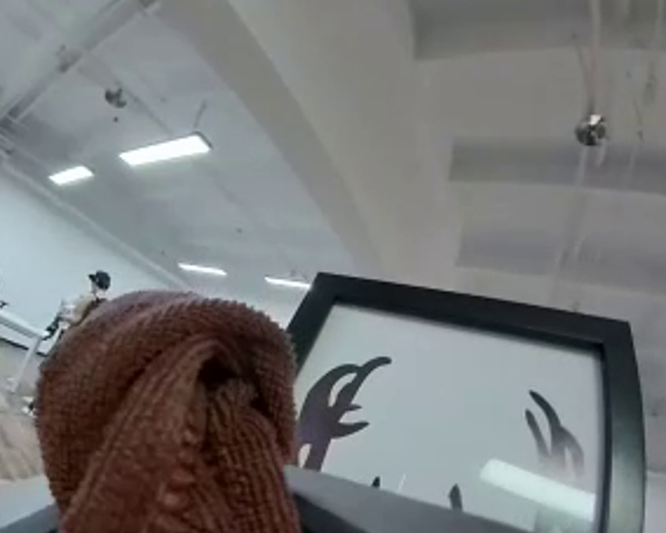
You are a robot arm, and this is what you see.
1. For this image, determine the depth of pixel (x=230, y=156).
About 170.0 in.
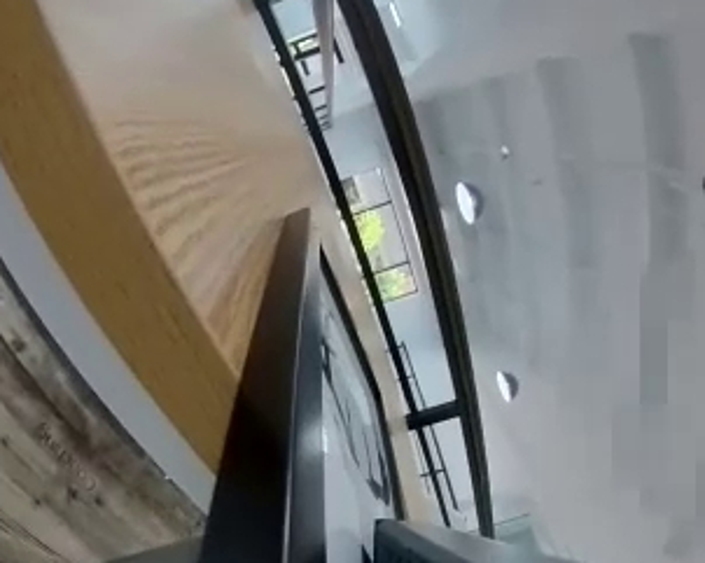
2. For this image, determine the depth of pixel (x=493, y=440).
About 256.3 in.
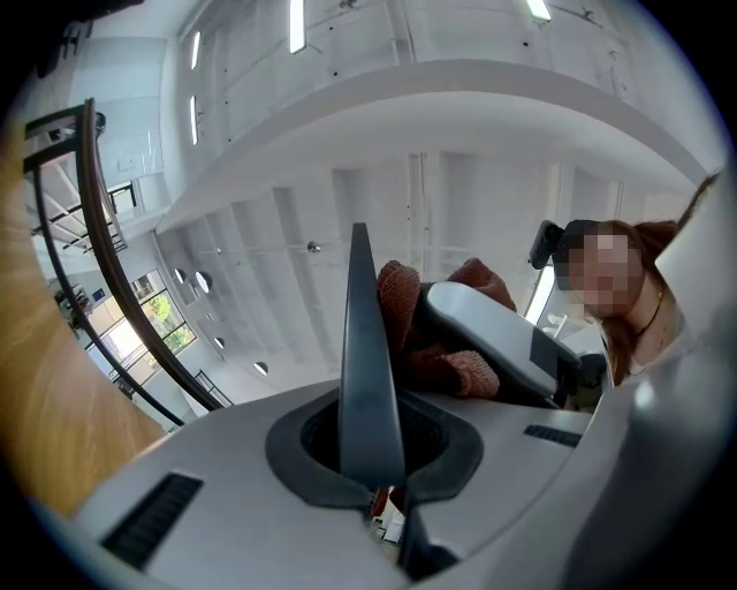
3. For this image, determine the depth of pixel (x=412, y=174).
About 75.6 in.
